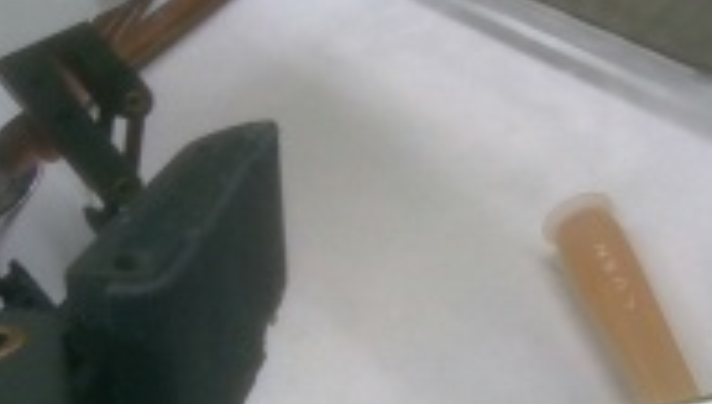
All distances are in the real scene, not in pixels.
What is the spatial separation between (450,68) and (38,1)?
158 mm

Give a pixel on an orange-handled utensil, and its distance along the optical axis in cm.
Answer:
[628,324], 19.4 cm

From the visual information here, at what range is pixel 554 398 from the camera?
0.655 ft

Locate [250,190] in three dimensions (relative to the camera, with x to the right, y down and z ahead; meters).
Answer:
(-0.011, -0.001, 0.087)

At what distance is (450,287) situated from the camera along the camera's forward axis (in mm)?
229

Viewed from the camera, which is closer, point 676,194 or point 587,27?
point 676,194

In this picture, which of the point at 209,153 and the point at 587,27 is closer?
the point at 209,153

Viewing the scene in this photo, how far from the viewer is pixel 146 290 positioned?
0.221 ft

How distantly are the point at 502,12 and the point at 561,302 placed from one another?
0.134 metres

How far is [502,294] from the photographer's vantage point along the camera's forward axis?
0.223 meters

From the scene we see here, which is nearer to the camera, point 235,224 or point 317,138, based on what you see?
point 235,224

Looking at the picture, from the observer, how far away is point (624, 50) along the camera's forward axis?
0.274 meters

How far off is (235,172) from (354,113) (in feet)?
0.676

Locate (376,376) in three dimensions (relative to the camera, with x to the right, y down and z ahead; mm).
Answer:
(6, 45, 218)

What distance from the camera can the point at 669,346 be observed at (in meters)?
0.188

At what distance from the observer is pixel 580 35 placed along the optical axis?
0.284 metres

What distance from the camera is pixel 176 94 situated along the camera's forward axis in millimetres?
322

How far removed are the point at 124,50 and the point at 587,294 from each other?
8.49 inches
